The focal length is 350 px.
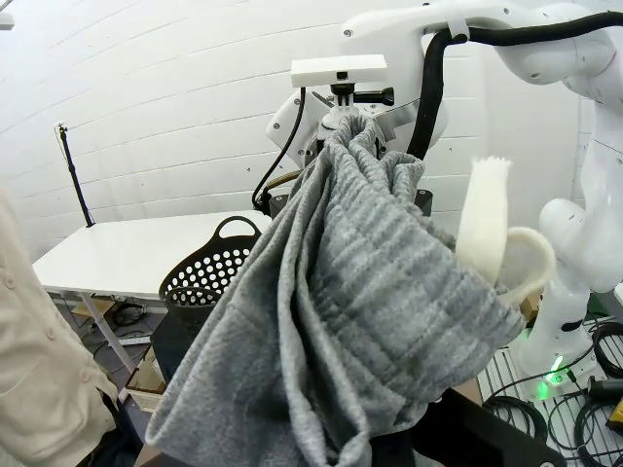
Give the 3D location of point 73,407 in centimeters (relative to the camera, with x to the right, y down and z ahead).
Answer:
(-38.1, 27.1, 42.9)

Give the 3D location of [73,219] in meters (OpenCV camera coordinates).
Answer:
(-1.669, -0.138, 2.090)

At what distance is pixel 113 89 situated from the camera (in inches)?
64.87

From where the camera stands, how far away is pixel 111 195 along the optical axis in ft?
6.435

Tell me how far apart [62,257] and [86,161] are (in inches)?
34.02

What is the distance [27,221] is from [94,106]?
1282mm

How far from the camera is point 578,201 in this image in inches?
60.84

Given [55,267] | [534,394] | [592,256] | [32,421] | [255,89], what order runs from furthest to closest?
[255,89], [55,267], [534,394], [592,256], [32,421]

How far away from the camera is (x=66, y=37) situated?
4.898 ft

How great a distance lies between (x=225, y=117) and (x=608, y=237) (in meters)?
1.646

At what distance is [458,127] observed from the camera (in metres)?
1.542

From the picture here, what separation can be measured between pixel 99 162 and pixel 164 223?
88.0 centimetres

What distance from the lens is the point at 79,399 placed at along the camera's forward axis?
447 millimetres

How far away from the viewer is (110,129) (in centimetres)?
175.9

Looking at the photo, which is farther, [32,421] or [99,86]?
[99,86]

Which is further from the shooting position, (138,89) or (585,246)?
(138,89)

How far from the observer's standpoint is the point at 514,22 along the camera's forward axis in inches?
11.87
